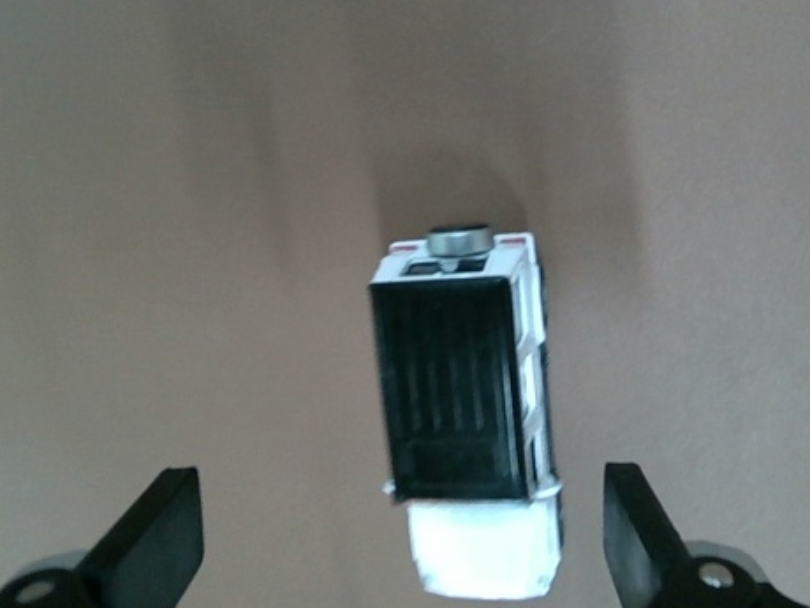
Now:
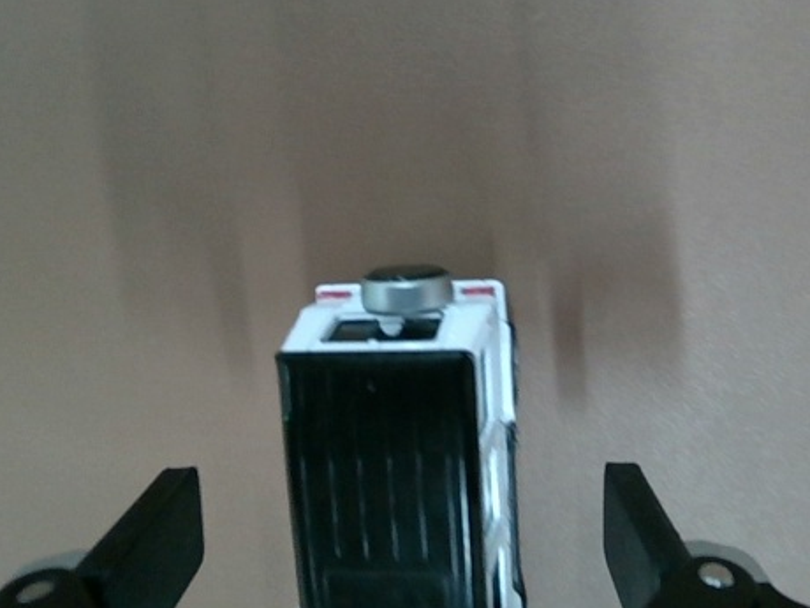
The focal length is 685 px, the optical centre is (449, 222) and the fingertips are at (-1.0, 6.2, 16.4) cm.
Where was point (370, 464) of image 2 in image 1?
[438, 360]
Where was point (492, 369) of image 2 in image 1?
[525, 296]
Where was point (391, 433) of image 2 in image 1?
[453, 337]
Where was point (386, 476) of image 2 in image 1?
[450, 369]
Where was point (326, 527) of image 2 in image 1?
[407, 410]
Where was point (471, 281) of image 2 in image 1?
[507, 234]
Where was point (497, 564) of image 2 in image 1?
[533, 442]
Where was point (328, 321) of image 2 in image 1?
[403, 264]
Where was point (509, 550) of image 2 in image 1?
[543, 435]
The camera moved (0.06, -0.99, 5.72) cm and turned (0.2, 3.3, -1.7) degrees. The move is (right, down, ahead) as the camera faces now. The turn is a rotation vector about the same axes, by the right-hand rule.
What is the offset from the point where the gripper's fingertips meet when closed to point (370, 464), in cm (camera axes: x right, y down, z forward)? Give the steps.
Match in image 1: (438, 360)
Lens distortion: small
Corrected for the turn = (438, 360) rotated by (-0.2, -3.3, 1.7) degrees = (394, 362)
Parallax in y = 362 − 464 = -102 px
Pixels from centre = 362 − 222 = 140 px
Depth = (focal length × move down − pixels from centre × move ahead) ÷ parallax = (685 × (-0.99) − 140 × 5.72) ÷ (-102) = (-678.15 − 800.8) ÷ (-102) = -1478.95 ÷ (-102) = 14.5 cm
Right of the camera = (x − centre x) × depth ÷ focal length = (370 − 449) × 14.5 ÷ 685 = -1.7 cm
Down from the camera = (y − centre y) × depth ÷ focal length = (464 − 222) × 14.5 ÷ 685 = 5.1 cm
From the fingertips = (right, down, depth) − fingertips = (-1.7, 5.1, 14.5) − (-1.0, 6.2, 16.4) = (-0.7, -1.1, -1.9) cm
Would the fingertips close on that exact spot? maybe
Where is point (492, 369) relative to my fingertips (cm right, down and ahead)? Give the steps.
Match in image 1: (525, 296)
Lens distortion: small
Corrected for the turn = (525, 296) rotated by (-0.2, -3.3, 1.7) degrees = (483, 300)
Parallax in y = 300 − 369 = -69 px
Pixels from centre = 300 − 222 = 78 px
Depth = (focal length × move down − pixels from centre × move ahead) ÷ parallax = (685 × (-0.99) − 78 × 5.72) ÷ (-69) = (-678.15 − 446.16) ÷ (-69) = -1124.31 ÷ (-69) = 16.3 cm
Right of the camera = (x − centre x) × depth ÷ focal length = (492 − 449) × 16.3 ÷ 685 = 1.0 cm
Down from the camera = (y − centre y) × depth ÷ focal length = (369 − 222) × 16.3 ÷ 685 = 3.5 cm
From the fingertips = (right, down, depth) − fingertips = (1.0, 3.5, 16.3) − (-1.0, 6.2, 16.4) = (2.0, -2.7, -0.1) cm
Would the fingertips close on that exact spot? no
